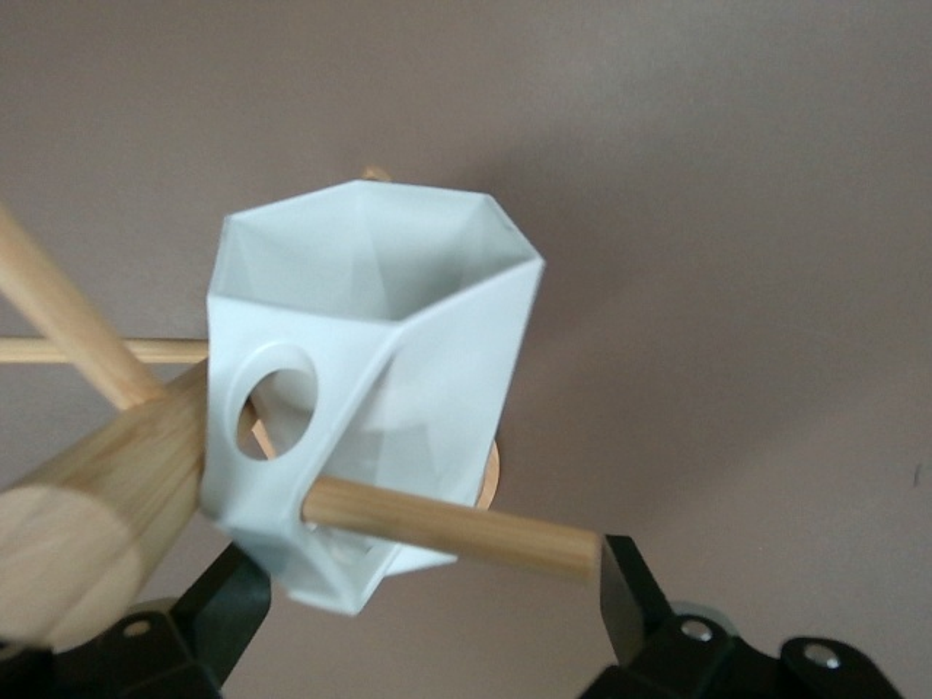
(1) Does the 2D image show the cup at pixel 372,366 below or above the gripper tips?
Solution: above
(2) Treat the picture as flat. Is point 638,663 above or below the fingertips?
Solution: below
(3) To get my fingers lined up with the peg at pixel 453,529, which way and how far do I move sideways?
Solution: 0.7 cm right
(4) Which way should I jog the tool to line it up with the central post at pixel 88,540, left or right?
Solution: left
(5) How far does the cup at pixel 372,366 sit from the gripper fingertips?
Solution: 8.1 cm
